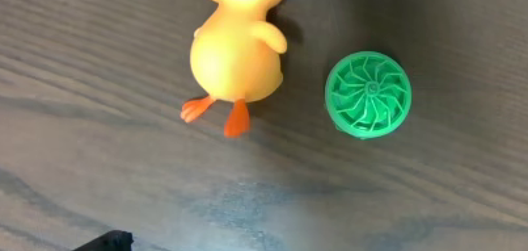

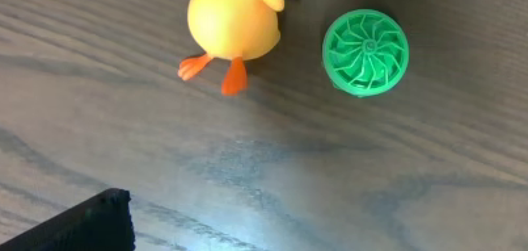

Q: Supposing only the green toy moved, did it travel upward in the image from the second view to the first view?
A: No.
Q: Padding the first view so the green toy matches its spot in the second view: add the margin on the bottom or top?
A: Bottom.
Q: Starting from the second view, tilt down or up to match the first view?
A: Up.
